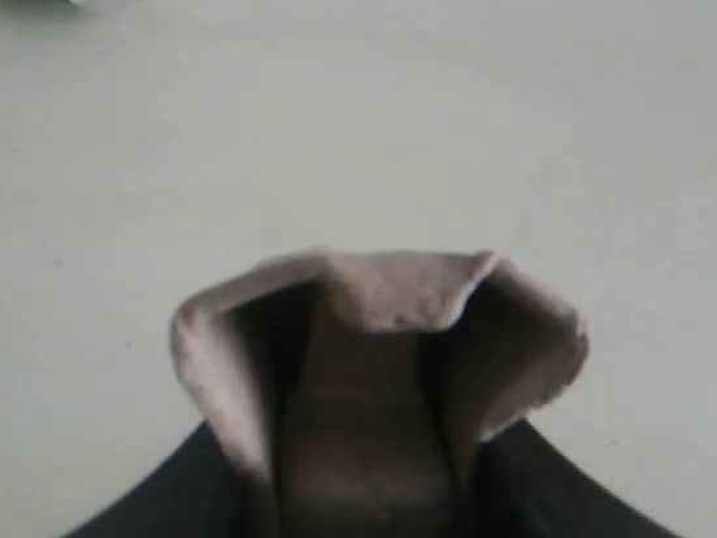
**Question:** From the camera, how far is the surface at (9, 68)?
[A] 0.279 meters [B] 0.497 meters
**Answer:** A

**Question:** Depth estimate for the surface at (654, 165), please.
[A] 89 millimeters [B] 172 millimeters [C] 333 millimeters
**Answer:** C

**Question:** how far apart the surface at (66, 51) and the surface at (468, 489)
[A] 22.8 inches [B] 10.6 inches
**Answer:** B

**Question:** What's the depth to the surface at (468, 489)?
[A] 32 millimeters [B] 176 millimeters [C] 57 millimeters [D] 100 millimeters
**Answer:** D

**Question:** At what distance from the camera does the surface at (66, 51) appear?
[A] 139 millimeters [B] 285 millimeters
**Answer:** B

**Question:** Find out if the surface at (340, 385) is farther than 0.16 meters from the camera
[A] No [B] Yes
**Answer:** A

